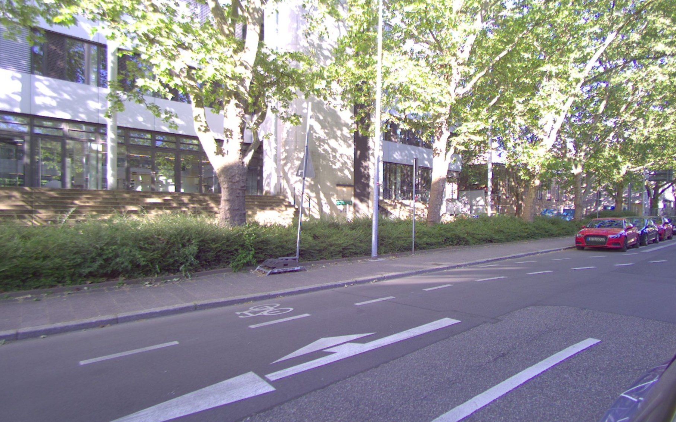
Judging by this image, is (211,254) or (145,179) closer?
(211,254)

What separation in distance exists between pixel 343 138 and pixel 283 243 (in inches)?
502

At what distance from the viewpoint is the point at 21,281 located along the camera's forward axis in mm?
6410

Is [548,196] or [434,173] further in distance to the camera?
[548,196]

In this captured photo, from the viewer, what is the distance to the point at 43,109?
1638cm

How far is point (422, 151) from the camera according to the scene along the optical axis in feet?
112

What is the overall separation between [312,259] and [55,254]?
569 cm

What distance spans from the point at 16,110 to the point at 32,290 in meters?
14.0

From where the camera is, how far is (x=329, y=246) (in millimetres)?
10731

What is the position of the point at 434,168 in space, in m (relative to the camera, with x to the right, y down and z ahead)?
(3.85, -1.63, 14.81)

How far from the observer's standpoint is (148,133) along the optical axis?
1984 cm

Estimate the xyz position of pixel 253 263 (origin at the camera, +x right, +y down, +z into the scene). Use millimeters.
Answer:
(-2070, 1231, 9012)

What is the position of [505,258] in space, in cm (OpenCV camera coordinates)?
(577, 158, 1280)

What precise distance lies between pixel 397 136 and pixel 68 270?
95.9ft

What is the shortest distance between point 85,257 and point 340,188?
50.5ft

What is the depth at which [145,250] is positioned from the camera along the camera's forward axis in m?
7.61

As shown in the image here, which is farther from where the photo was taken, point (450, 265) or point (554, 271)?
point (450, 265)

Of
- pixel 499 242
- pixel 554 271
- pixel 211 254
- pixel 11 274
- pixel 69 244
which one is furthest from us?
pixel 499 242

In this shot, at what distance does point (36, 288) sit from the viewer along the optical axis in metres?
6.31

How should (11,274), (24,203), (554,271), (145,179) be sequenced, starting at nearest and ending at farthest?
(11,274) → (554,271) → (24,203) → (145,179)

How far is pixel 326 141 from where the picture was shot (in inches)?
809

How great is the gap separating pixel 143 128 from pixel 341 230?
13.4 m

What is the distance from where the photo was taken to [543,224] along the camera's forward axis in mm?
20413
